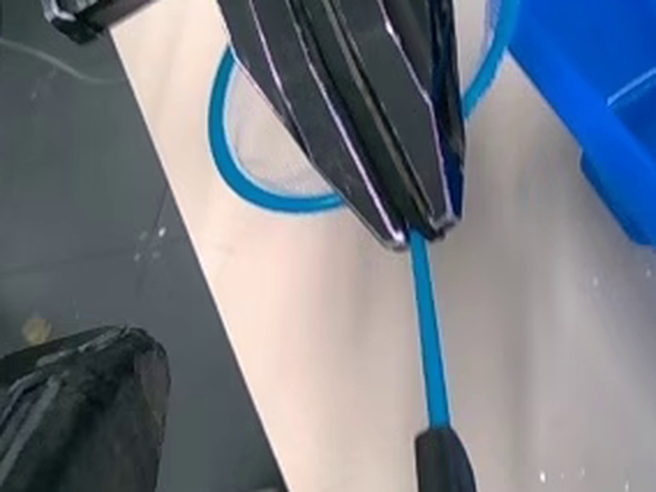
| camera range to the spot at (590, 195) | 285mm |
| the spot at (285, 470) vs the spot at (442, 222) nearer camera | the spot at (442, 222) |
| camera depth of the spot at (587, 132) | 204mm |
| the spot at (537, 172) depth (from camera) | 302mm |
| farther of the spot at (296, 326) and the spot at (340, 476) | the spot at (296, 326) |
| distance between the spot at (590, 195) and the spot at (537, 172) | 24mm |
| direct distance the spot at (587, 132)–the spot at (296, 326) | 166mm |
